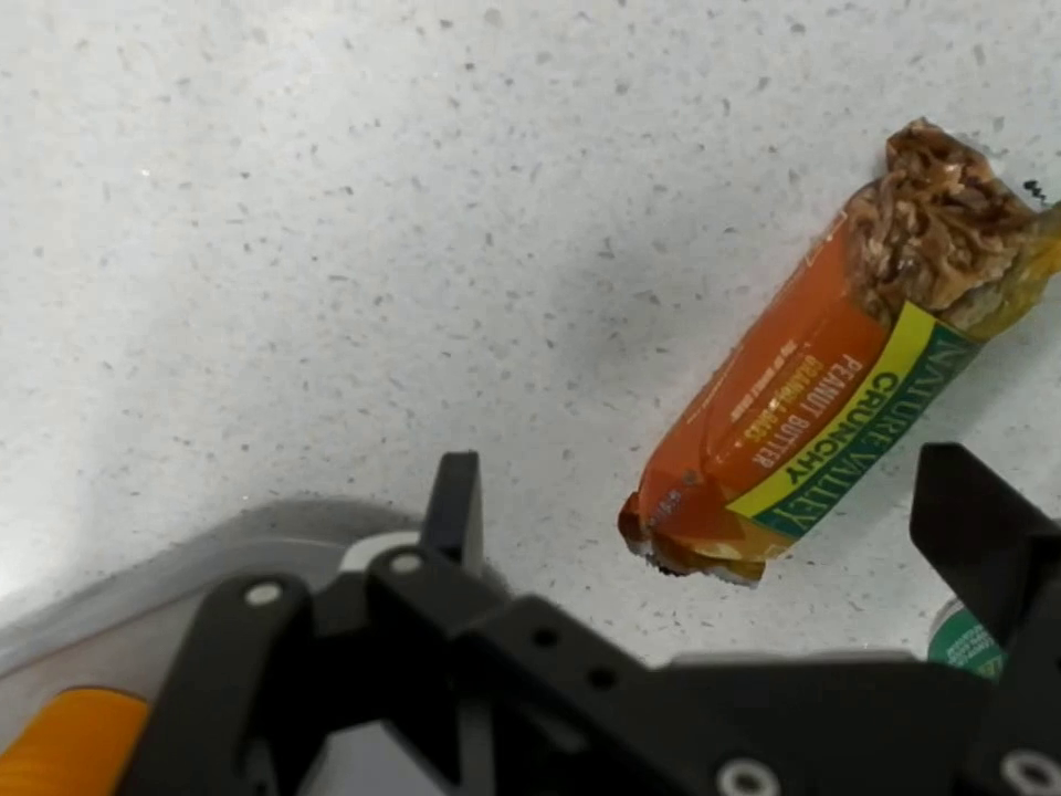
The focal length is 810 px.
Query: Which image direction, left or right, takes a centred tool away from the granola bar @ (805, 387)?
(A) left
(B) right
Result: (A) left
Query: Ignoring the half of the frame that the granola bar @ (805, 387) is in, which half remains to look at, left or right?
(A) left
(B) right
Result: (A) left
